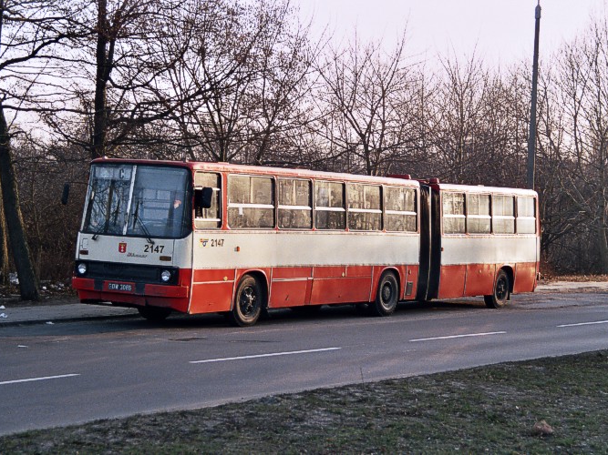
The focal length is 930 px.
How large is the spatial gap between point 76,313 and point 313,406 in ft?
37.4

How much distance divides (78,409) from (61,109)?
13.4 m

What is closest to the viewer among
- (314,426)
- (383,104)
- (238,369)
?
(314,426)

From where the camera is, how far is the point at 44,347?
13.9 m

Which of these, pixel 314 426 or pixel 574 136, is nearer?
pixel 314 426

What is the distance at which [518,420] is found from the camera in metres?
8.69

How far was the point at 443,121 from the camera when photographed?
38477 millimetres

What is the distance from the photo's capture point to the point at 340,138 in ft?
102

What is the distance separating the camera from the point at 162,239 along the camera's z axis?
16.6 meters

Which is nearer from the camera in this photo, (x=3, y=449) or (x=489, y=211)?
(x=3, y=449)

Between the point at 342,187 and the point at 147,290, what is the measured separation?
19.1 feet

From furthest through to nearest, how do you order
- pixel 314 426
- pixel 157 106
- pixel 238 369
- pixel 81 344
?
pixel 157 106
pixel 81 344
pixel 238 369
pixel 314 426

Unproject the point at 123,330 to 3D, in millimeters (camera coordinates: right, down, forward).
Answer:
(-3242, 1859, 16787)

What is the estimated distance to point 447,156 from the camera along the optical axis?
37.2 m

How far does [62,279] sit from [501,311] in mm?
12176

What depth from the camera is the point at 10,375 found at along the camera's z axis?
1088 centimetres

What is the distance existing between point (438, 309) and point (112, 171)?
35.3 feet

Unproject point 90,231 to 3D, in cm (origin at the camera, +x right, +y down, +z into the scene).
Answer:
(-394, 8, 1728)

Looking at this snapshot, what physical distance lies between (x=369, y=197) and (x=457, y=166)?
53.8ft

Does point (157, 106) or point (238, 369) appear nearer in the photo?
point (238, 369)

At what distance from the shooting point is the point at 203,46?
908 inches

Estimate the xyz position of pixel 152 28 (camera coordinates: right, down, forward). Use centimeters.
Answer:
(-347, -457, 2142)

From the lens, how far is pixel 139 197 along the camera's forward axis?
1699 cm
